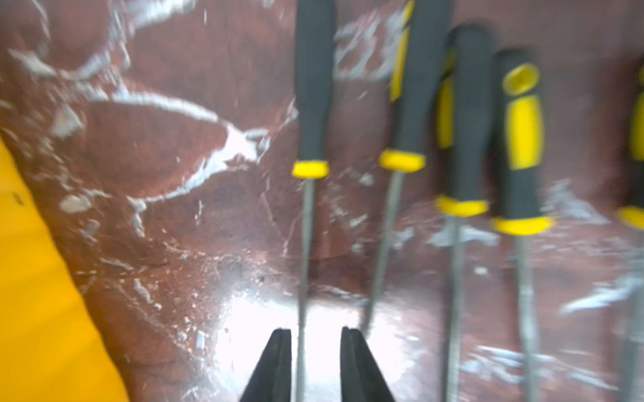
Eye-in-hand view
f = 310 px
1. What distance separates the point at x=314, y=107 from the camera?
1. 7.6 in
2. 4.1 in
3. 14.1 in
2.
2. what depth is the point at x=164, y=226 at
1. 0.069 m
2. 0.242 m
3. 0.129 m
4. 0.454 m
3.
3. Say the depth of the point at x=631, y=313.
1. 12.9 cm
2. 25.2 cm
1.
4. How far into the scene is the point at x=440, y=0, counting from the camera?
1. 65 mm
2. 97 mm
2.
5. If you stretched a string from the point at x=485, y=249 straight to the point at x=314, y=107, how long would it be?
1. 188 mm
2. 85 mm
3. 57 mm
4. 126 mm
2.
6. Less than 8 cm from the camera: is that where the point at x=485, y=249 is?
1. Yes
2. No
2.
